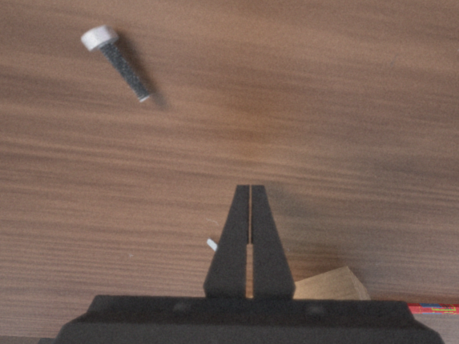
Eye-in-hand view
- Fingertips to the bolt, what's the distance? Give it in m.
- 0.083 m
- How far laterally do the gripper fingers have to travel to be aligned with the pencil? Give it in m.
- Right by 0.199 m
- The distance from the gripper fingertips to pixel x=64, y=15 is what? Give it in m.
- 0.101 m
- Figure out the distance from the fingertips to pixel x=33, y=7. Give it in m.
- 0.110 m
